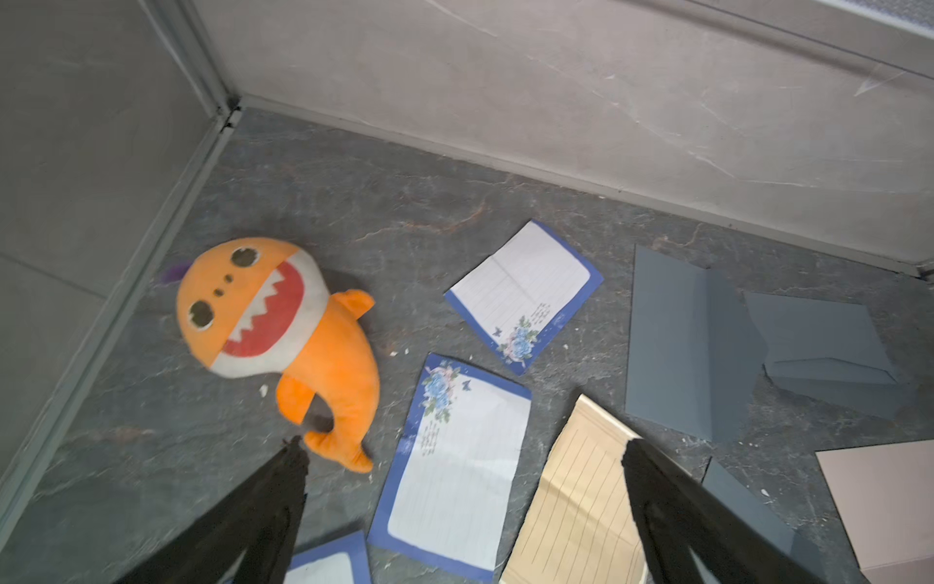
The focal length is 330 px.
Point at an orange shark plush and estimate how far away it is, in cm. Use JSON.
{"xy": [260, 317], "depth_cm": 27.3}
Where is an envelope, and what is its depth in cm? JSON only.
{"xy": [828, 361], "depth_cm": 44.8}
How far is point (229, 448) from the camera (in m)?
0.31
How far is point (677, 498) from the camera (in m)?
0.07
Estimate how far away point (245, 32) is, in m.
0.40
